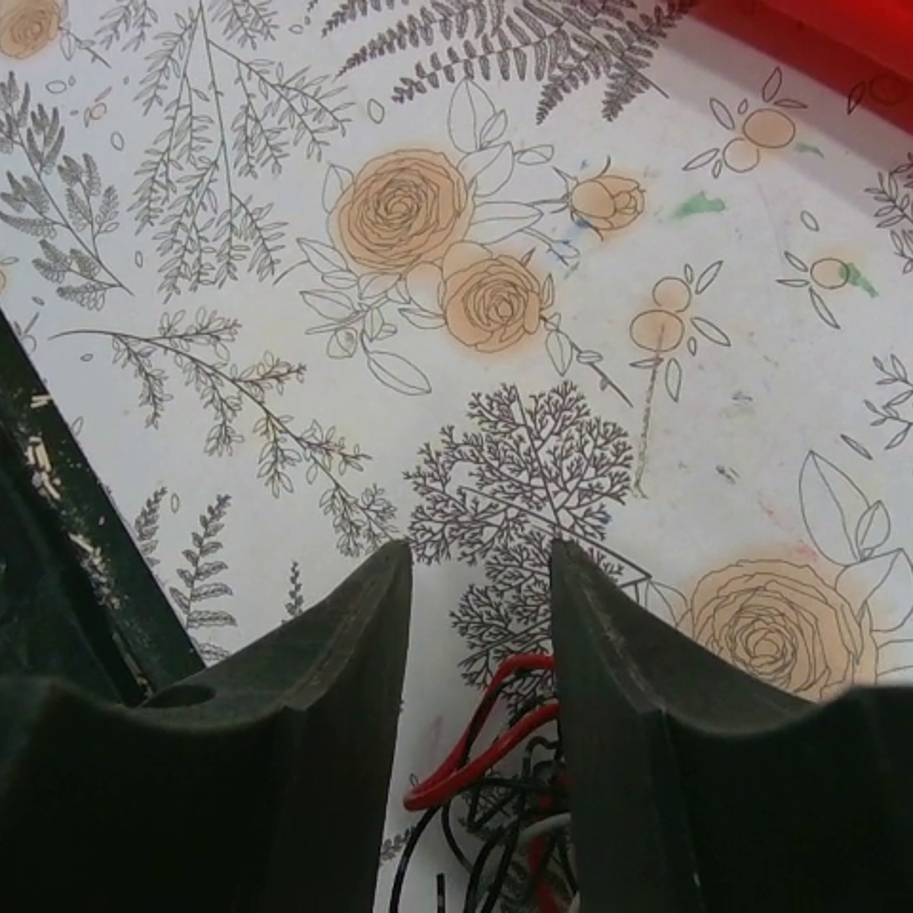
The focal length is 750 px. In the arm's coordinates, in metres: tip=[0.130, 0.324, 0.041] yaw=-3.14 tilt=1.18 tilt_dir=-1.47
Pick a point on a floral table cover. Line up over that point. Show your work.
Floral table cover: at (643, 280)
Spot straight below the gripper: (508, 580)
Gap right in the image ~ 0.035 m
Gap up in the image ~ 0.073 m
Image right, in the arm's axes = (cos(yaw), sin(yaw)) = (cos(-3.14), sin(-3.14)) = (-1.000, -0.002)
Image up, in the arm's axes = (-sin(yaw), cos(yaw)) = (0.002, -1.000)
Move = gap right * image right + gap up * image up = 0.035 * (-1.000, -0.002) + 0.073 * (0.002, -1.000) = (-0.035, -0.073) m
Goal = tip + move = (0.130, 0.324) + (-0.035, -0.073) = (0.095, 0.251) m
Distance to move = sqrt((-0.035)**2 + (-0.073)**2) = 0.081 m
Lined up to begin with (within 0.02 m)? 0.081 >= 0.02, so no
